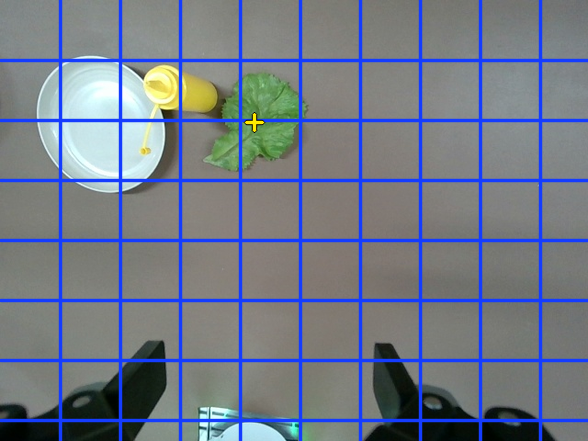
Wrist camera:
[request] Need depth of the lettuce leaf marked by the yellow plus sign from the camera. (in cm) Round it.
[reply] It's about 52 centimeters away.
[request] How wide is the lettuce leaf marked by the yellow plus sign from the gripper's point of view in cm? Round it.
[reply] 11 centimeters
